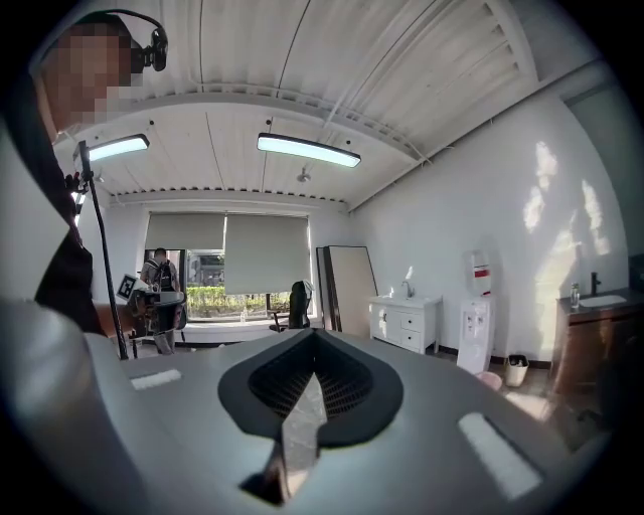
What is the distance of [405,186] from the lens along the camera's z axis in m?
2.254

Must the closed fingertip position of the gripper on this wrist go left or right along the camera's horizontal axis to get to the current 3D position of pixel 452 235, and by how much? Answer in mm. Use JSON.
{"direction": "right", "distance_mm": 1756}

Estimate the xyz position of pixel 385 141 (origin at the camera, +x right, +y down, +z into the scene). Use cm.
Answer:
(85.7, -142.7, 156.3)

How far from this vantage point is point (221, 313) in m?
2.577

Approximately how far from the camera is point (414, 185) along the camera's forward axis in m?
2.087

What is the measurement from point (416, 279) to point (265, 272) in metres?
2.703

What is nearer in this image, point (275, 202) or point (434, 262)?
point (434, 262)

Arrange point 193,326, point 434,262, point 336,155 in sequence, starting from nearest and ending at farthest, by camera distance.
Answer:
point 336,155
point 434,262
point 193,326

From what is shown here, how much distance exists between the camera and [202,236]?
2614mm

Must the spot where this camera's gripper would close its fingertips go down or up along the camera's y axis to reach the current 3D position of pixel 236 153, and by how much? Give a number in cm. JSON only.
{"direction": "up", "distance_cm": 148.4}

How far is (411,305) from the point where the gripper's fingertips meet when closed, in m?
2.031

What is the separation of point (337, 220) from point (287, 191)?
1.344 m

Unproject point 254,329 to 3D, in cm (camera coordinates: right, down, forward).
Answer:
(-115.7, 136.2, 248.7)

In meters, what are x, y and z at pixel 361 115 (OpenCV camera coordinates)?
(0.496, -1.576, 1.326)

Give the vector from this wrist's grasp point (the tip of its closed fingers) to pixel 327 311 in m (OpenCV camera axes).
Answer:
(0.195, 1.053, 2.745)

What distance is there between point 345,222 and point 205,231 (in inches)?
122.49

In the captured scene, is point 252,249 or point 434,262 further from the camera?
point 252,249

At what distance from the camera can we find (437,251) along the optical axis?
1.805m

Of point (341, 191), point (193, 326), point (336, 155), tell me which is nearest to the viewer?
point (336, 155)

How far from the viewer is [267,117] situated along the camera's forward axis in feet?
4.266

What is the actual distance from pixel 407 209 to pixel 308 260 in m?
2.168

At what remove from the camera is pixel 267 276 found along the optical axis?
2928 mm

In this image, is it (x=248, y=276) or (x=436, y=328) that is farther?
(x=248, y=276)

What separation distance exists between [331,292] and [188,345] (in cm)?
286.9

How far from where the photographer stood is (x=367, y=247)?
321.0cm

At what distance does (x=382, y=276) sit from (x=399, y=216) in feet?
3.786

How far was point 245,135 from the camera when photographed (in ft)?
4.904
